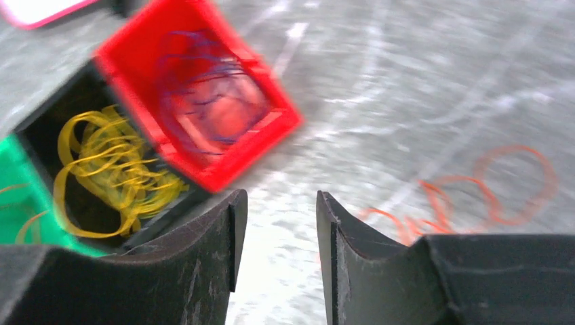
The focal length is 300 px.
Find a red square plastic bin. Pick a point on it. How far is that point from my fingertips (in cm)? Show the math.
Where the fingertips would meet: at (281, 198), depth ≈ 14.9 cm
Red square plastic bin: at (128, 54), depth ≈ 30.3 cm
Forward = object depth - fingertip depth = 30.3 - 14.9 = 15.4 cm
Right of the fingertips ≈ -16.5 cm
Down from the fingertips ≈ -12.9 cm
Distance = sqrt(forward^2 + right^2 + down^2) = sqrt(15.4^2 + (-16.5)^2 + (-12.9)^2) = 26.0 cm
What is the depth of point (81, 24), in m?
0.394
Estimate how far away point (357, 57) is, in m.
0.326
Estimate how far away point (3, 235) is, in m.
0.342
